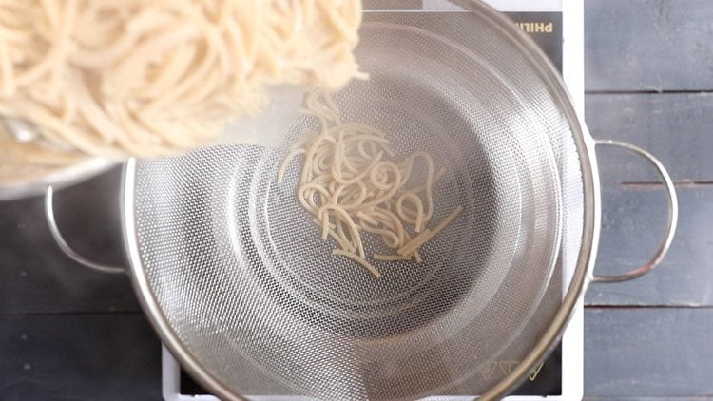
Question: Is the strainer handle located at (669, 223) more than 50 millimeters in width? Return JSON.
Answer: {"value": true}

